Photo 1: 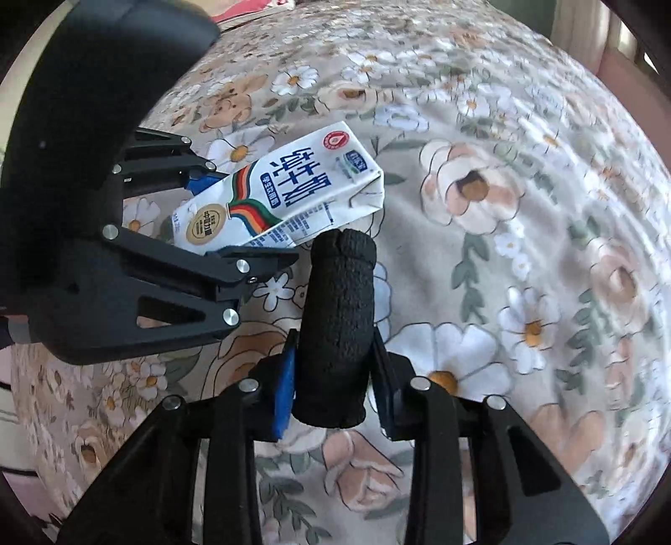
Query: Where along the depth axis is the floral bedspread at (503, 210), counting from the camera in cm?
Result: The floral bedspread at (503, 210) appears at a camera distance of 14.6 cm.
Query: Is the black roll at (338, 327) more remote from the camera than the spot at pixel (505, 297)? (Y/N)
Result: N
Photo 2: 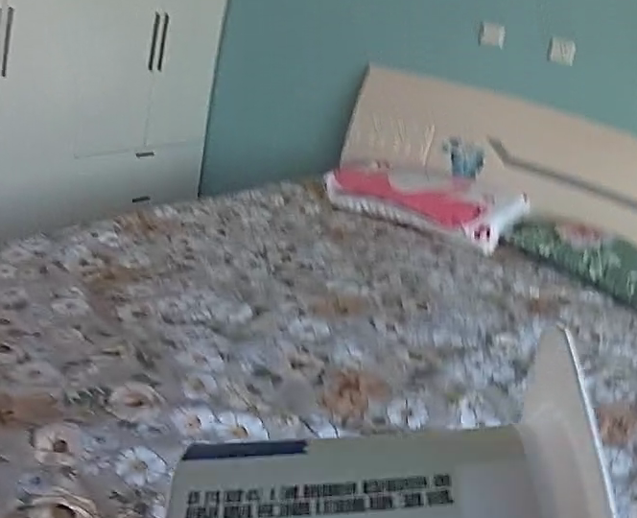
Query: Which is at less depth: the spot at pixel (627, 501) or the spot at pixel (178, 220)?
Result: Of the spot at pixel (627, 501) and the spot at pixel (178, 220), the one in front from the camera's view is the spot at pixel (627, 501).
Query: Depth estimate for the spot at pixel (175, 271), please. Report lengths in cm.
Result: Looking through the camera, the spot at pixel (175, 271) is about 129.7 cm away.
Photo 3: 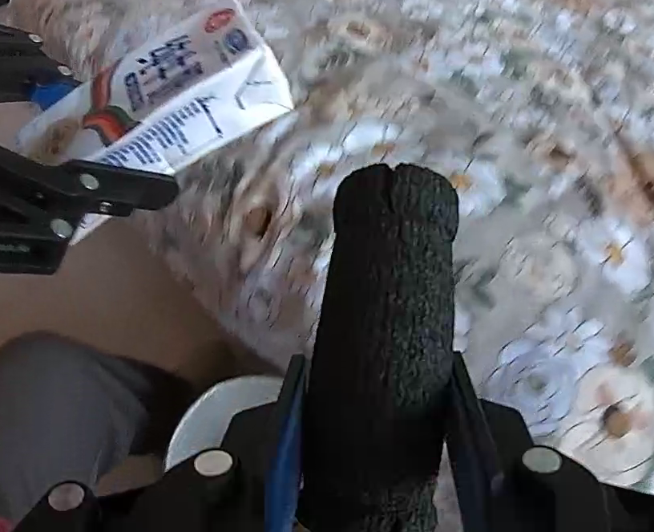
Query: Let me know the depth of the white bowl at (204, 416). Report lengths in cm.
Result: The distance between the lens and the white bowl at (204, 416) is 58.2 cm.
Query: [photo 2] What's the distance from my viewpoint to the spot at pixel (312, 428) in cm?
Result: The range from the camera to the spot at pixel (312, 428) is 80.2 cm.
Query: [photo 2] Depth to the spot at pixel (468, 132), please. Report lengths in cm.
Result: The spot at pixel (468, 132) has a depth from the camera of 215.6 cm.
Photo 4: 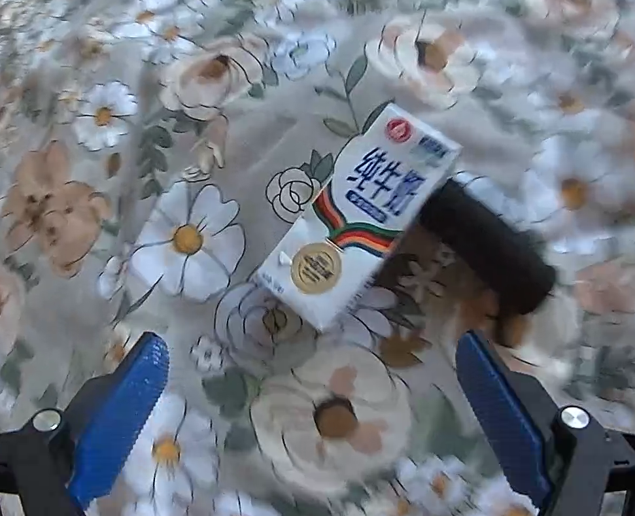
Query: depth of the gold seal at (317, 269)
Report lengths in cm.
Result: The gold seal at (317, 269) sits 20.2 cm from the camera.
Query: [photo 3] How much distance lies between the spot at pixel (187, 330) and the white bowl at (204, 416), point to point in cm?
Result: The spot at pixel (187, 330) and the white bowl at (204, 416) are 37.3 cm apart.
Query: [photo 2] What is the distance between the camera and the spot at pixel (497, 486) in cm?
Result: The photo places the spot at pixel (497, 486) at a depth of 7.6 cm.
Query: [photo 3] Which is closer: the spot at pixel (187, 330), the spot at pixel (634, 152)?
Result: Between the spot at pixel (187, 330) and the spot at pixel (634, 152), the one more in the foreground is the spot at pixel (634, 152).
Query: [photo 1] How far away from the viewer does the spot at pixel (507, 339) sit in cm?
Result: From where the picture was taken, the spot at pixel (507, 339) is about 11.9 cm away.
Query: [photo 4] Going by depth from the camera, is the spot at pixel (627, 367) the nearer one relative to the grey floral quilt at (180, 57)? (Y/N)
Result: Y
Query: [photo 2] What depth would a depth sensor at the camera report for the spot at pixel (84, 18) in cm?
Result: Seen from the camera, the spot at pixel (84, 18) lies at a depth of 216.7 cm.
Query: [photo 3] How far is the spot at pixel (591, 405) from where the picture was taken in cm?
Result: The spot at pixel (591, 405) has a depth from the camera of 29.7 cm.
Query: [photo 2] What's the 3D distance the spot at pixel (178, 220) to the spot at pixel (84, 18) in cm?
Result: Between the spot at pixel (178, 220) and the spot at pixel (84, 18), the distance is 121.4 cm.
